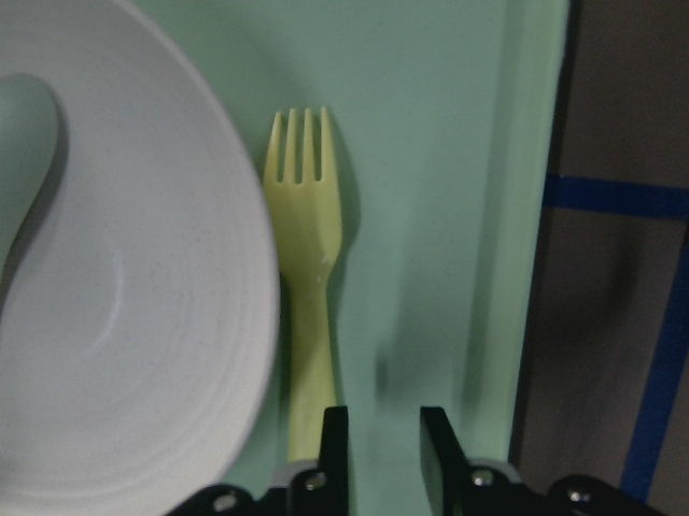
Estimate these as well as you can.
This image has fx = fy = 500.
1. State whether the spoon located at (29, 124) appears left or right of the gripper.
Looks like left.
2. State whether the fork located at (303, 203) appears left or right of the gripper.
Looks like left.
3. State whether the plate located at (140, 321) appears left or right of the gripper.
Looks like left.
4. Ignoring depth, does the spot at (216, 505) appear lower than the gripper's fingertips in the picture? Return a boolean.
True.
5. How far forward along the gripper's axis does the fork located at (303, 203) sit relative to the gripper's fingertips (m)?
0.015 m ahead.
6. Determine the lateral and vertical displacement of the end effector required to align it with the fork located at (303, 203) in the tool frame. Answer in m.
Move the gripper 0.027 m to the left and 0.075 m up.
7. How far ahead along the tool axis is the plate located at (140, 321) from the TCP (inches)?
About 0.9 in, forward only.
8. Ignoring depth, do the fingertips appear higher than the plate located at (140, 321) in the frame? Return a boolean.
False.
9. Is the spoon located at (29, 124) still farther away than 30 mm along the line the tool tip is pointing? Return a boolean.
False
